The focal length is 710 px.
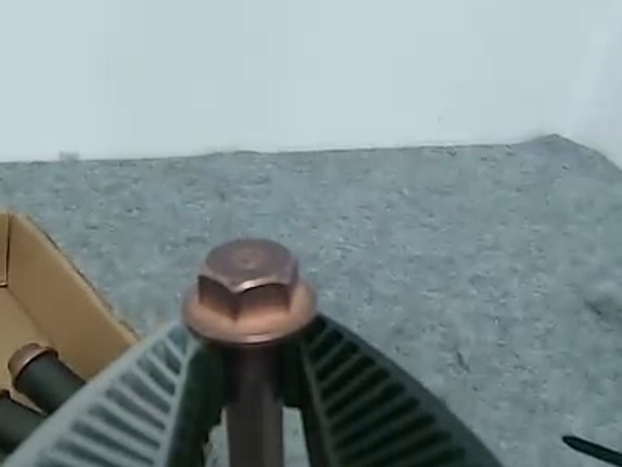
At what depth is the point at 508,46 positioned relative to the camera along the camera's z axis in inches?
22.73

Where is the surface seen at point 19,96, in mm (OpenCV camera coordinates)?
(-167, -79, 409)

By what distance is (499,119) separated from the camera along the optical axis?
2.054 ft

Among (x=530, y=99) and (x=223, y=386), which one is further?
(x=530, y=99)

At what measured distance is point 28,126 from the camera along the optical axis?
0.422 m

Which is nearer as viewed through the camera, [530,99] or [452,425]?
[452,425]

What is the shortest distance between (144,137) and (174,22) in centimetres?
7.8

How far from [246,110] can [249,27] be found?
0.059 meters

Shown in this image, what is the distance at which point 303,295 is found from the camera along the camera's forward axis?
0.386 ft

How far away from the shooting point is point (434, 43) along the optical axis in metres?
0.537

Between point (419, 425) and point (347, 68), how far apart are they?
43.9cm

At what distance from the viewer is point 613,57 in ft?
2.075

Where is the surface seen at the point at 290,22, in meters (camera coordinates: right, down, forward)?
(-0.013, -0.139, 0.467)

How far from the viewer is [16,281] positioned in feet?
1.048

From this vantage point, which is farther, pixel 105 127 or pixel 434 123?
pixel 434 123

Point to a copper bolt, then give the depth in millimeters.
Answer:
[246,303], 112 millimeters

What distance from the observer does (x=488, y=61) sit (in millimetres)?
576
